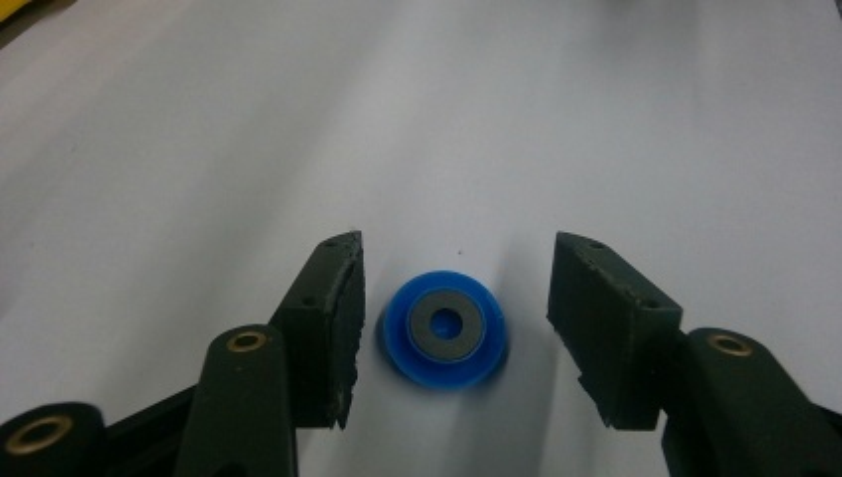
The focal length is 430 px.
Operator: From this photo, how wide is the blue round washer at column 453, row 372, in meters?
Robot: 0.030m.
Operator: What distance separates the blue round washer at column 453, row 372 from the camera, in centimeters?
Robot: 10.2cm.
